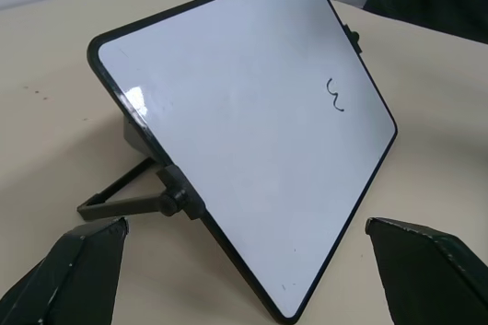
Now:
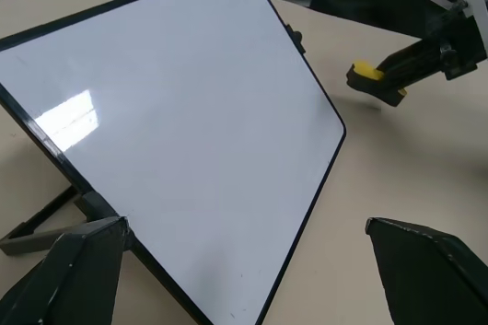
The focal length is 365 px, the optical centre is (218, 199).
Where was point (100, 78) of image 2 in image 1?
[182, 68]
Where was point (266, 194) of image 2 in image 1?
[319, 183]
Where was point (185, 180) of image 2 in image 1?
[249, 164]
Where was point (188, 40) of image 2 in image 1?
[256, 36]
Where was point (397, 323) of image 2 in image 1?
on the gripper
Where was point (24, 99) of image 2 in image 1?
[123, 83]
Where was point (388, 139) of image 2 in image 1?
[439, 140]
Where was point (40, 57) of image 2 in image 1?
[135, 48]
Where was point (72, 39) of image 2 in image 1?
[160, 33]
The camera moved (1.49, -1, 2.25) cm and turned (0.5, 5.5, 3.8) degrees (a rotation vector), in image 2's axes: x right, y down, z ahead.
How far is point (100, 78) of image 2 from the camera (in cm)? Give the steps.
Match in image 1: (182, 68)
Lens distortion: small
Without the rotation = (182, 68) rotated by (-0.5, -5.5, -3.8) degrees = (138, 73)
Shift in x = 138 - 100 = 38 px
Pixels from centre = 138 - 218 = -80 px
Depth = (focal length * move right - pixels from centre * move ahead) / shift = (365 * 1.49 - (-80) * 2.25) / 38 = (543.85 - (-180)) / 38 = 723.85 / 38 = 19.0 cm
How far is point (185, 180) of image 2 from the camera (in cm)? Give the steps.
Match in image 1: (249, 164)
Lens distortion: small
Without the rotation = (249, 164) rotated by (-0.5, -5.5, -3.8) degrees = (212, 167)
Shift in x = 212 - 185 = 27 px
Pixels from centre = 212 - 218 = -6 px
Depth = (focal length * move right - pixels from centre * move ahead) / shift = (365 * 1.49 - (-6) * 2.25) / 27 = (543.85 - (-13.5)) / 27 = 557.35 / 27 = 20.6 cm
